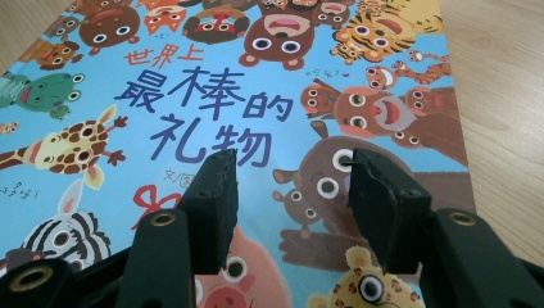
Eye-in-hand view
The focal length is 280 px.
Query: How far off is the cover at <194, 96> from whoever took this picture? I need it in m. No need to be exact. Just the number.
Result: 0.15
Query: Is pixel <102, 50> at less than 0.3 metres from the camera?
Result: Yes
Query: Tell me whether pixel <80, 143> is closer to the camera than pixel <278, 54>.
Result: Yes
Query: What depth would a depth sensor at the camera report for pixel <64, 59>? I need it in m. No need to be exact. Just the number.
Result: 0.18
Query: Is pixel <133, 31> out past 0.1 metres from the camera?
Result: Yes
Query: Camera-to-pixel <375, 270> range? I need it in m. No need to be exact. Just the number.
Result: 0.10
